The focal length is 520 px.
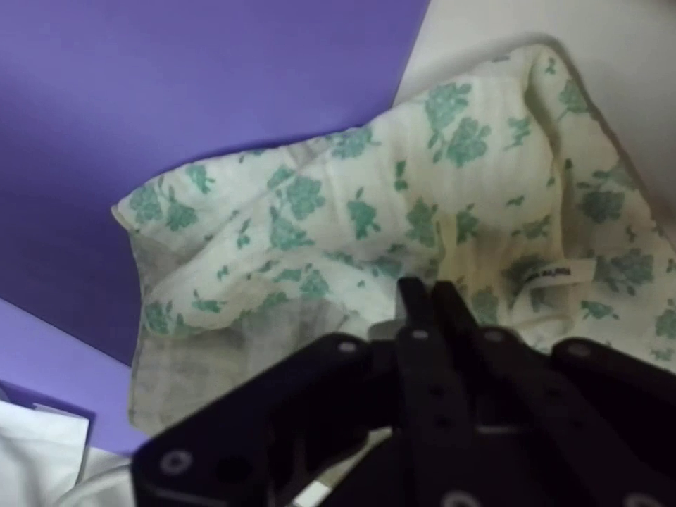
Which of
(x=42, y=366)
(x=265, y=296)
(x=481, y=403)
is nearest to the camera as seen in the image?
(x=481, y=403)

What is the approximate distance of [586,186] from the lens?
0.185m

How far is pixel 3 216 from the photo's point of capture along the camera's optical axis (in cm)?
21.2

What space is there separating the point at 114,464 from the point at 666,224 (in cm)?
27.6

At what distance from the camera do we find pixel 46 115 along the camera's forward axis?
0.635ft

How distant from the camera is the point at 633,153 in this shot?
7.37 inches

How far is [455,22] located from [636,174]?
87mm

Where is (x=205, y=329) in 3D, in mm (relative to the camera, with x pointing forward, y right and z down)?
(200, -51, 30)

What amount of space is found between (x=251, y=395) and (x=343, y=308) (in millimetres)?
94

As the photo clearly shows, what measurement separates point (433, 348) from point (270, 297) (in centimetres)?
8.9

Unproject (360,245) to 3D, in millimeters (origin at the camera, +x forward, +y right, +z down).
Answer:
(180, 8, -3)

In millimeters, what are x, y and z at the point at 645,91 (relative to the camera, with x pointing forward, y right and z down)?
(177, 105, -55)

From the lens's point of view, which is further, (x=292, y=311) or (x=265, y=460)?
(x=292, y=311)

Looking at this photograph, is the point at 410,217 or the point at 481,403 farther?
the point at 410,217

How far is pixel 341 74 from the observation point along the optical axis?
18.1cm

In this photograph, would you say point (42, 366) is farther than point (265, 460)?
Yes

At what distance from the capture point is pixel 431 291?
0.163 metres

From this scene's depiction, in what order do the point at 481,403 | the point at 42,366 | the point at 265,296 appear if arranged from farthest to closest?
the point at 42,366 → the point at 265,296 → the point at 481,403

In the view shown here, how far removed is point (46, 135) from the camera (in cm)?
19.7

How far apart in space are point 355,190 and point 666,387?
0.104 m

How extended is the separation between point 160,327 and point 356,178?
0.311 feet

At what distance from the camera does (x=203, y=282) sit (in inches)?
7.43

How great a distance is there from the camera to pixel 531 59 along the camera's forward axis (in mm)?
166
